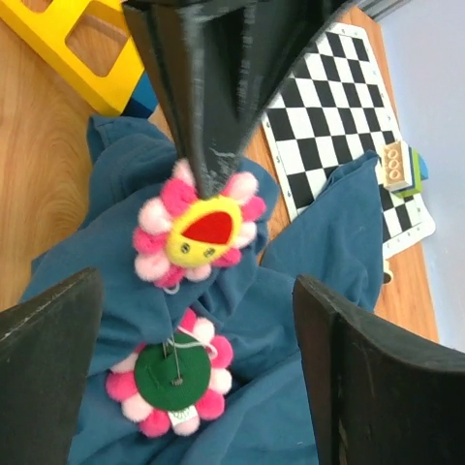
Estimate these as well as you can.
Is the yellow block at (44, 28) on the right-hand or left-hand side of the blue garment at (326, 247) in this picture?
Left

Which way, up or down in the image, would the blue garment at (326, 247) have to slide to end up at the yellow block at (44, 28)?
Up

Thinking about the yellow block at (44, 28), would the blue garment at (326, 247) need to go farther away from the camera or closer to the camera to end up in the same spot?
Closer

